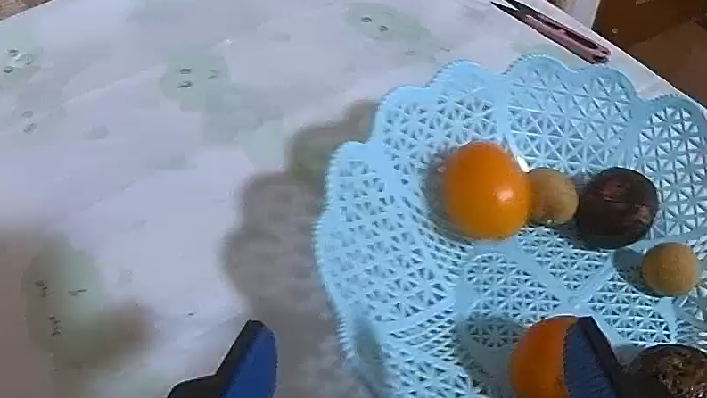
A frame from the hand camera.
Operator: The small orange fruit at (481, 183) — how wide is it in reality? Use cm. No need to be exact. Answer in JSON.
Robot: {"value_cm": 4}
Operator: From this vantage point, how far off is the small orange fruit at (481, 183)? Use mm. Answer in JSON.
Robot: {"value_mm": 237}
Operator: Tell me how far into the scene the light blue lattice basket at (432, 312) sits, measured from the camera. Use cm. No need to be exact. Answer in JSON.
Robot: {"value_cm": 22}
